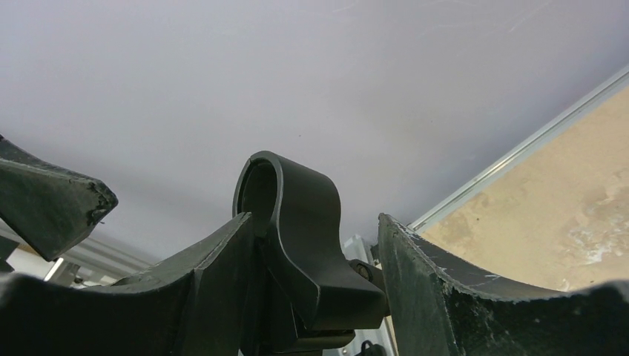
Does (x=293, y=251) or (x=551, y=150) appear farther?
(x=551, y=150)

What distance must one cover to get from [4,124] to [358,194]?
51.4 centimetres

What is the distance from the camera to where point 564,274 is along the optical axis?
1.077 feet

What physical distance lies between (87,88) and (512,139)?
60.2cm

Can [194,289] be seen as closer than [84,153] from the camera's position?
Yes

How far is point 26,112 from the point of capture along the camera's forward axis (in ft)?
1.393

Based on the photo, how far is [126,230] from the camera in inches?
21.50

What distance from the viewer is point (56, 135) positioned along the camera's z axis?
1.460 feet

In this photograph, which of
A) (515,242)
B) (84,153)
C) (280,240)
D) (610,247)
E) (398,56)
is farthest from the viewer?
(84,153)

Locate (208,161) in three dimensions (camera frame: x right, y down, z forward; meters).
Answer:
(-0.168, -0.032, 0.480)

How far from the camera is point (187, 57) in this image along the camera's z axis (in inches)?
15.59

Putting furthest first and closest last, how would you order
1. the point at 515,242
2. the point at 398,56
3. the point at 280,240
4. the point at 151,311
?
1. the point at 398,56
2. the point at 515,242
3. the point at 280,240
4. the point at 151,311

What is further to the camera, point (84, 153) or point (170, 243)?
point (170, 243)

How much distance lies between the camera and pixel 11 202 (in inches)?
5.76

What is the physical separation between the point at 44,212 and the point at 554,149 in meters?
0.503

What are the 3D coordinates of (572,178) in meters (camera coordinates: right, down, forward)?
(0.295, -0.005, 0.373)

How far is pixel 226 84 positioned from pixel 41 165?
0.304 meters

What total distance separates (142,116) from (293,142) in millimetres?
209

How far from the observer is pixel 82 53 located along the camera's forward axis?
387 millimetres

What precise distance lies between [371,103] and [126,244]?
48.4 centimetres

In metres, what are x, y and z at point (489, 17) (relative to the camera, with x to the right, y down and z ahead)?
(0.209, -0.205, 0.395)

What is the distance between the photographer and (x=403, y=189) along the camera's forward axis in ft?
1.757

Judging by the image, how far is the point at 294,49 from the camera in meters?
0.400
